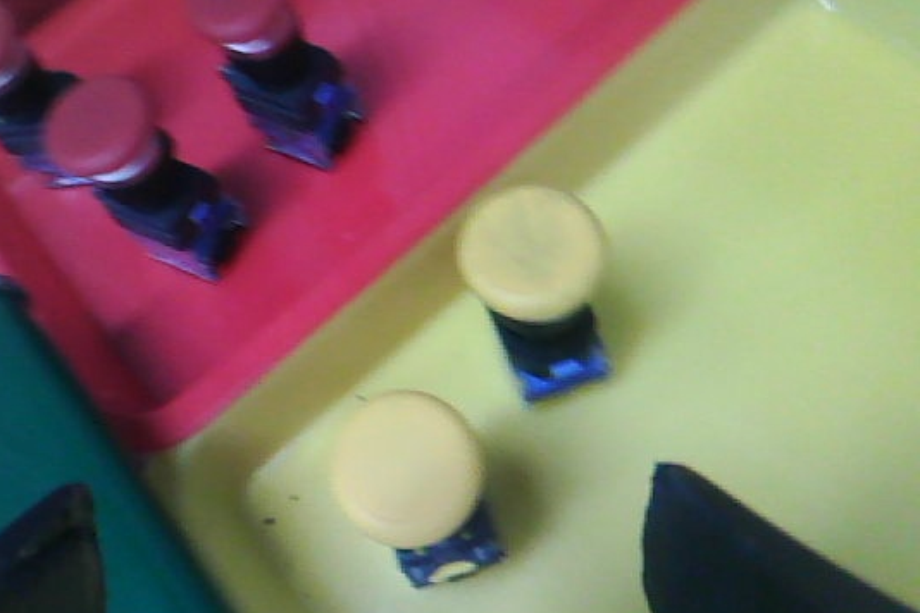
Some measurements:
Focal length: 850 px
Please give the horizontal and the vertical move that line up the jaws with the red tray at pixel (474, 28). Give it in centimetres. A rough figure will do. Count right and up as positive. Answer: [+4, +6]
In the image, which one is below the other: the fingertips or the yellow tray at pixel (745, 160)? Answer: the fingertips
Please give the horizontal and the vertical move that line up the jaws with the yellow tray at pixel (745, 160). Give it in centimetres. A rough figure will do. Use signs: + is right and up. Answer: [+13, +1]
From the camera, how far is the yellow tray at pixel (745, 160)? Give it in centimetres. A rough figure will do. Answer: 30
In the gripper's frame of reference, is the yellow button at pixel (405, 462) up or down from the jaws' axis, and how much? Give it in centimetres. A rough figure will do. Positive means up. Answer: -4
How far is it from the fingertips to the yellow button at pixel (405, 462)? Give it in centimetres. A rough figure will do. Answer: 9
